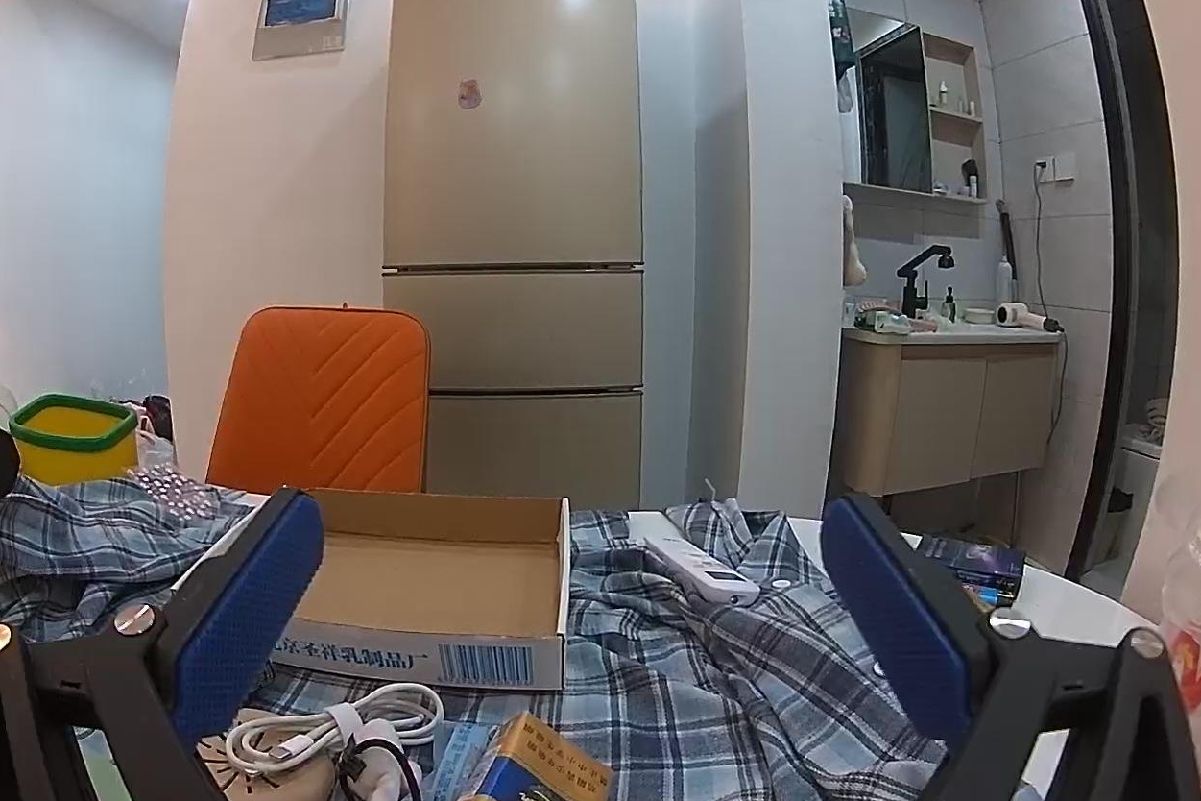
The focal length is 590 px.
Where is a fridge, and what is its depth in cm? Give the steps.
Position in the image: (514, 247)
Opposite edges: (385, 208), (640, 208)
Apparent size = 640 - 385 = 255 px
Real size ~ 51.1 cm
Depth = focal length * real size / apparent size = 590 * 51.1 / 255 = 118.2 cm
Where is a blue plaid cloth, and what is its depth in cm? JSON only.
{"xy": [764, 763], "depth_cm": 21.3}
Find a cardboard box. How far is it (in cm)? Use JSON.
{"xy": [434, 589], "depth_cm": 38.0}
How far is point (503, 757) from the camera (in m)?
0.18
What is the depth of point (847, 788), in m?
0.17
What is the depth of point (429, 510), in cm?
44.9
